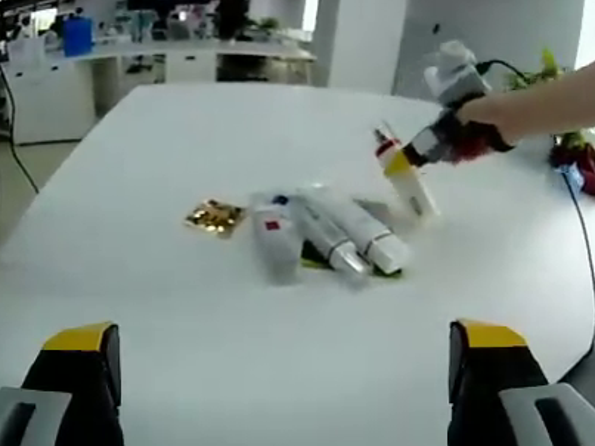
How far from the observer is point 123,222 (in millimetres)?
351

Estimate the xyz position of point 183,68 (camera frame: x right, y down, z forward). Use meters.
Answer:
(-0.846, -1.146, 2.022)

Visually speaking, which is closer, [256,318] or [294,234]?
[256,318]

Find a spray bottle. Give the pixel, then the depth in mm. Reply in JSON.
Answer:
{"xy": [400, 170], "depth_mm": 394}

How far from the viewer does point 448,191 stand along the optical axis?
0.533 m

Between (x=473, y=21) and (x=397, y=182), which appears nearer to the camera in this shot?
(x=397, y=182)

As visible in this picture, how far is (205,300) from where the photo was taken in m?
0.281

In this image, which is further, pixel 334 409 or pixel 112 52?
pixel 112 52

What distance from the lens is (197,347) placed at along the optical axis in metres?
0.238

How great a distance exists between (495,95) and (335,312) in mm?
304

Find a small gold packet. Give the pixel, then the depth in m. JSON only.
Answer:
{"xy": [214, 217], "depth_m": 0.386}

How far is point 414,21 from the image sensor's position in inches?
112.53

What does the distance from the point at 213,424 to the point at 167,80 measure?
7.881ft

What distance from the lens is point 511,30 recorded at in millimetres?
1772

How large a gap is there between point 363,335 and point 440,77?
12.01 inches

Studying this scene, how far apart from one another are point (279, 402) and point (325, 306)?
0.360 feet

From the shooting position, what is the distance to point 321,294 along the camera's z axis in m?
0.308

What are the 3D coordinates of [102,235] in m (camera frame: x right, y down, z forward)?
(-0.234, 0.020, 0.325)

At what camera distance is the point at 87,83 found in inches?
76.78
